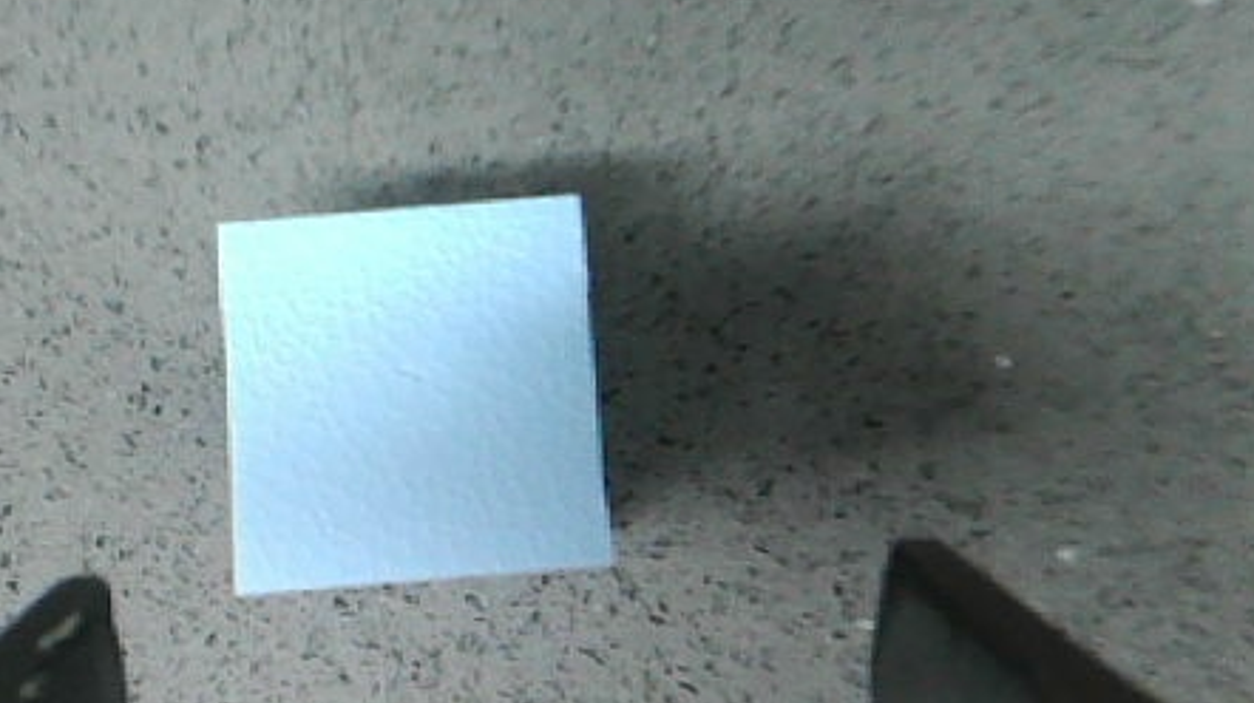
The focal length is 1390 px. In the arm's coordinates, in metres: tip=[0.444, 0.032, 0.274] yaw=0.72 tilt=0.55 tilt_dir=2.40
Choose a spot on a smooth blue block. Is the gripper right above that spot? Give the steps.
Smooth blue block: pixel (412, 372)
Where the gripper would land: (573, 598)
Offset right in the image ≈ -0.024 m
Offset up in the image ≈ 0.038 m
Image right, in the arm's axes = (cos(yaw), sin(yaw)) = (cos(0.72), sin(0.72)) = (0.752, 0.659)
Image up, in the arm's axes = (-sin(yaw), cos(yaw)) = (-0.659, 0.752)
Move = offset right × image right + offset up × image up = -0.024 × (0.752, 0.659) + 0.038 × (-0.659, 0.752) = (-0.043, 0.013) m
Target = tip + move = (0.444, 0.032) + (-0.043, 0.013) = (0.401, 0.045) m
Distance to move = √((-0.043)² + 0.013²) = 0.045 m
Lined up (within 0.02 m)? 0.045 ≥ 0.02, so no
